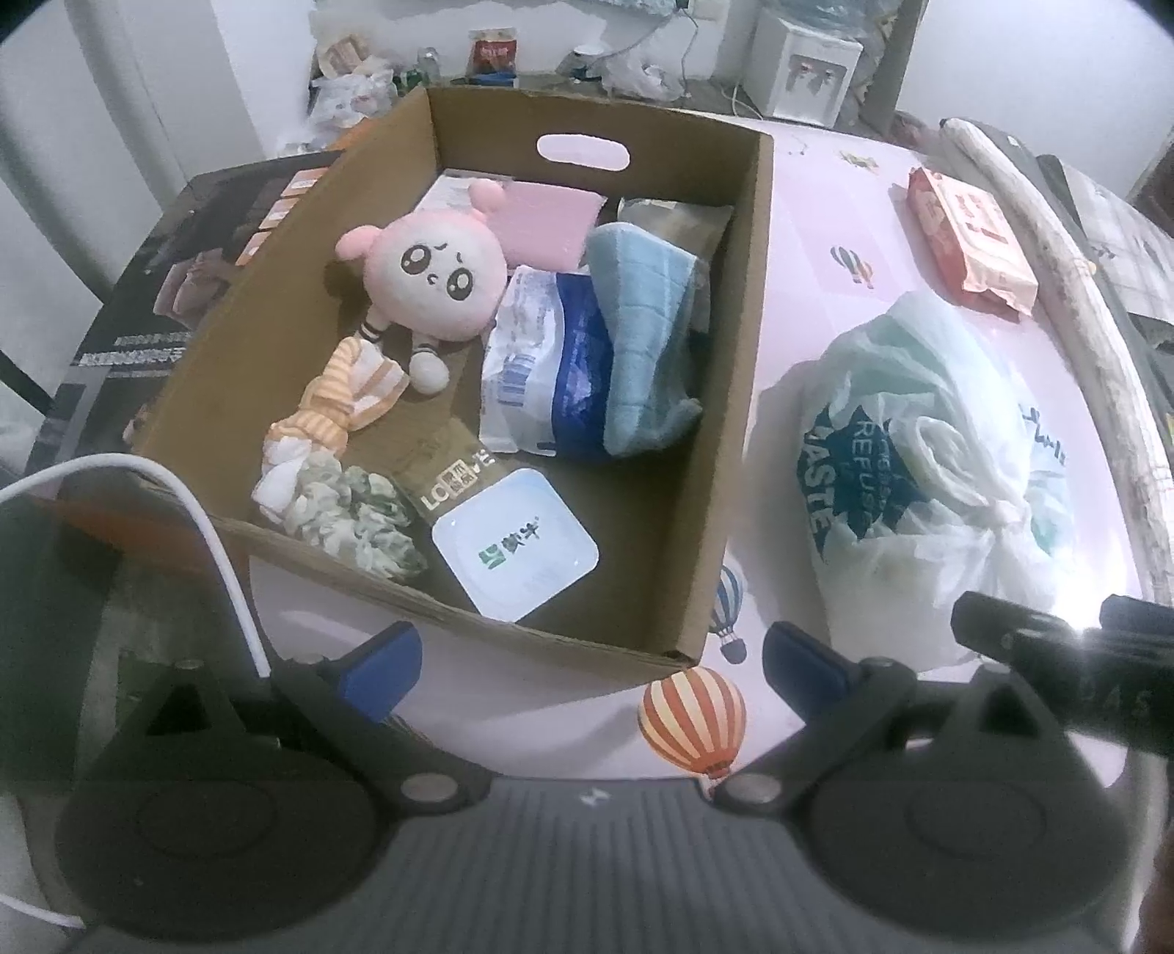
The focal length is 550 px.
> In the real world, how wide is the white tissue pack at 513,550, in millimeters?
I'd say 63 mm.
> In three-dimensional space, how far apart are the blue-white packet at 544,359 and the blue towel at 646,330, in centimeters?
6.2 cm or so.
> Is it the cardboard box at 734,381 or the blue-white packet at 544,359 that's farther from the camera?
The blue-white packet is the farther one.
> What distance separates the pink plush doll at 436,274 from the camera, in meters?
Roughly 0.308 m.
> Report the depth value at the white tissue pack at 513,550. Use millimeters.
Maybe 253 mm.
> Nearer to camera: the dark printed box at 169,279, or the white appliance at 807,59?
The dark printed box is nearer.
